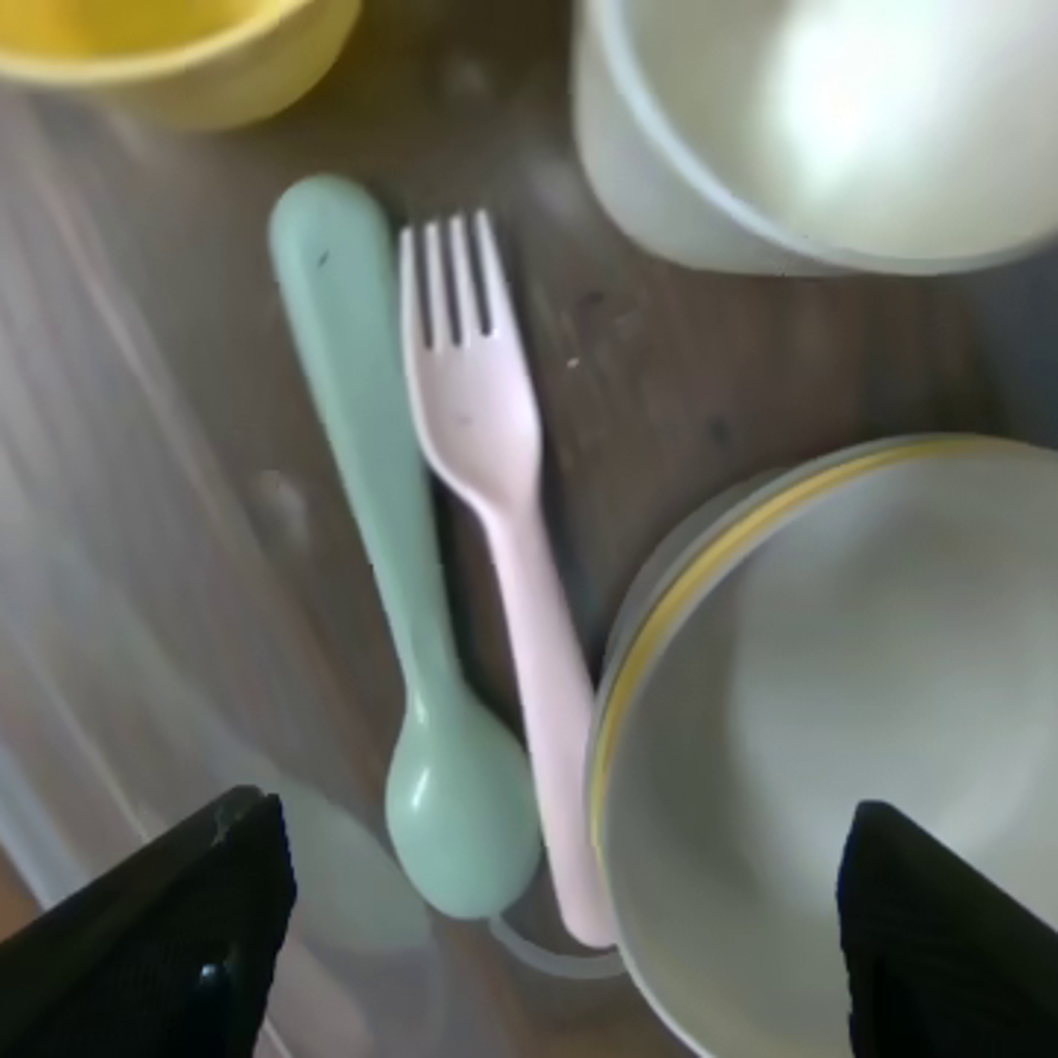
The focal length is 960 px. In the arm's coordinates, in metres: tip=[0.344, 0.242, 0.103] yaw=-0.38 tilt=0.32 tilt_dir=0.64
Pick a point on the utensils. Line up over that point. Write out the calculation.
Utensils: at (553, 727)
Spot straight below the gripper: (465, 602)
Error right in the picture ≈ 0.017 m
Error up in the picture ≈ -0.024 m
Picture right, in the arm's axes = (cos(yaw), sin(yaw)) = (cos(-0.38), sin(-0.38)) = (0.929, -0.371)
Picture up, in the arm's axes = (-sin(yaw), cos(yaw)) = (0.371, 0.929)
Move = error right * picture right + error up * picture up = 0.017 * (0.929, -0.371) + (-0.024) * (0.371, 0.929) = (0.007, -0.029) m
Target = tip + move = (0.344, 0.242) + (0.007, -0.029) = (0.351, 0.213) m
Distance to move = sqrt(0.007^2 + (-0.029)^2) = 0.030 m
Already lined up (within 0.02 m)? 0.030 >= 0.02, so no
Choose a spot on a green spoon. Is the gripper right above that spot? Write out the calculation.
Green spoon: at (404, 589)
Spot straight below the gripper: (465, 602)
Error right in the picture ≈ -0.013 m
Error up in the picture ≈ 0.005 m
Picture right, in the arm's axes = (cos(yaw), sin(yaw)) = (cos(-0.38), sin(-0.38)) = (0.929, -0.371)
Picture up, in the arm's axes = (-sin(yaw), cos(yaw)) = (0.371, 0.929)
Move = error right * picture right + error up * picture up = -0.013 * (0.929, -0.371) + 0.005 * (0.371, 0.929) = (-0.010, 0.009) m
Target = tip + move = (0.344, 0.242) + (-0.010, 0.009) = (0.334, 0.251) m
Distance to move = sqrt((-0.010)^2 + 0.009^2) = 0.013 m
Lined up (within 0.02 m)? 0.013 < 0.02, so yes
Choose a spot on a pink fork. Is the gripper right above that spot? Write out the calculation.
Pink fork: at (501, 559)
Spot straight below the gripper: (465, 602)
Error right in the picture ≈ 0.007 m
Error up in the picture ≈ 0.010 m
Picture right, in the arm's axes = (cos(yaw), sin(yaw)) = (cos(-0.38), sin(-0.38)) = (0.929, -0.371)
Picture up, in the arm's axes = (-sin(yaw), cos(yaw)) = (0.371, 0.929)
Move = error right * picture right + error up * picture up = 0.007 * (0.929, -0.371) + 0.010 * (0.371, 0.929) = (0.010, 0.007) m
Target = tip + move = (0.344, 0.242) + (0.010, 0.007) = (0.354, 0.249) m
Distance to move = sqrt(0.010^2 + 0.007^2) = 0.012 m
Lined up (within 0.02 m)? 0.012 < 0.02, so yes
